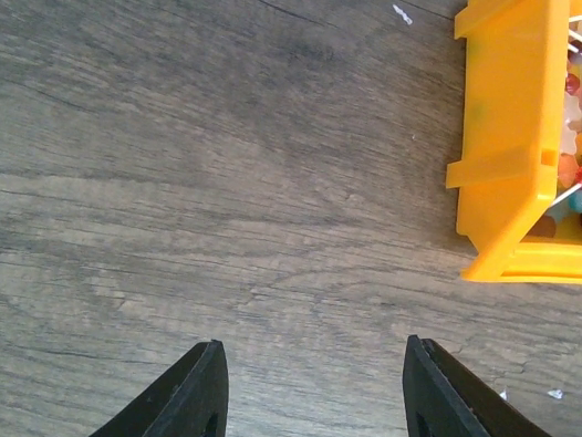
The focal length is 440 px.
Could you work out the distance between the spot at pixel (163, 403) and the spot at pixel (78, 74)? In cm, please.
19.2 centimeters

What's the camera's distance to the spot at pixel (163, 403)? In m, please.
0.066 meters

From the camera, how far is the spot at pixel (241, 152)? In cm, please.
22.5 centimeters

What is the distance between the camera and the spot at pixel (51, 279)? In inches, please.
8.1 inches

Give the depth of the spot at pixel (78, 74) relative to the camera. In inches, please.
8.3 inches

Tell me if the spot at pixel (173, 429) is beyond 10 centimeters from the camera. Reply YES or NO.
NO

